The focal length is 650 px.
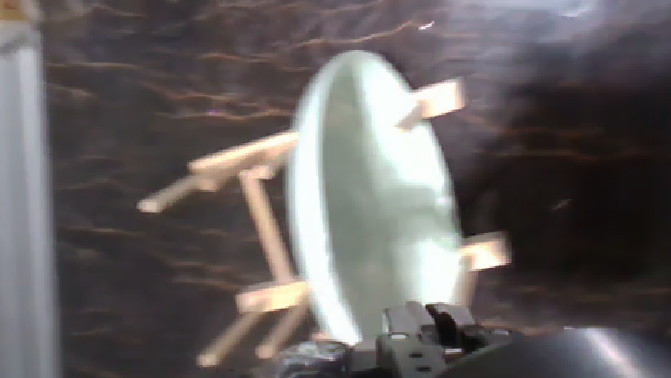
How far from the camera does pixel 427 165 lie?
0.45 m

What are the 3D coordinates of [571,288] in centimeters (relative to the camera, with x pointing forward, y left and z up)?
(46.5, -16.6, -7.0)

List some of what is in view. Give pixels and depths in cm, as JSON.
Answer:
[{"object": "rails", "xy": [266, 225], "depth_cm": 52.3}]

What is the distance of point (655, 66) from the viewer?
0.41 m

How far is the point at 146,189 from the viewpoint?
1.805 ft

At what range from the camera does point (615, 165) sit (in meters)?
0.43

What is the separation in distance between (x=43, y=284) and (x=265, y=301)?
24.4cm

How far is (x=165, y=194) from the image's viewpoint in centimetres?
43.5

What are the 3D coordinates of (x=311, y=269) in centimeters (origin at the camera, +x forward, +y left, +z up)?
(28.8, 1.1, -3.6)

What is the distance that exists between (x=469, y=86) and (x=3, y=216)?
453 mm

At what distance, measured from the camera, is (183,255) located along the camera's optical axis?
1.831ft

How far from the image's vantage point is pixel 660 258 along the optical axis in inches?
17.37

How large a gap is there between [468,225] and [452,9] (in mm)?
153

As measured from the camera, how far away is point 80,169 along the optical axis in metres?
0.57

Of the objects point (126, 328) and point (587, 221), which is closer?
point (587, 221)

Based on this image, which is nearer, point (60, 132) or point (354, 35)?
point (354, 35)

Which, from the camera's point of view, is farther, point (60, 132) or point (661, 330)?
point (60, 132)

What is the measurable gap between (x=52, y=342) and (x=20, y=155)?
189 millimetres
